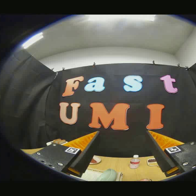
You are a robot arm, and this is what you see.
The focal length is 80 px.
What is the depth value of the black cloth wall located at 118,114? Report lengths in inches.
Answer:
24
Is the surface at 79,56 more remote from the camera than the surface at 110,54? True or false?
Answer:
True.
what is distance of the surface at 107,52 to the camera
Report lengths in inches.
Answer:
38
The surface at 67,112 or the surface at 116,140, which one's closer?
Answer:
surface at 116,140
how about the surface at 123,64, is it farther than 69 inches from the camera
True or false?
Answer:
False.
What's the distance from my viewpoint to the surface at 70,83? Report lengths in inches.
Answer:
36
